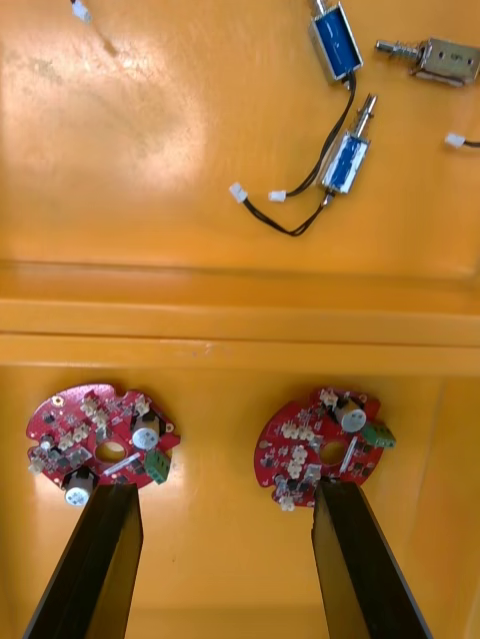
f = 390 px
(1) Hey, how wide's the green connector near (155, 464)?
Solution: 1.6 centimetres.
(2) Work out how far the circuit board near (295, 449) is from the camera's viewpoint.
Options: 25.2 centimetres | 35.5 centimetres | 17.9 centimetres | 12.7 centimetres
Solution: 25.2 centimetres
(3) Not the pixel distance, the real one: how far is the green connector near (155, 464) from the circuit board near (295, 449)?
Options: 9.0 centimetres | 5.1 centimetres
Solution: 9.0 centimetres
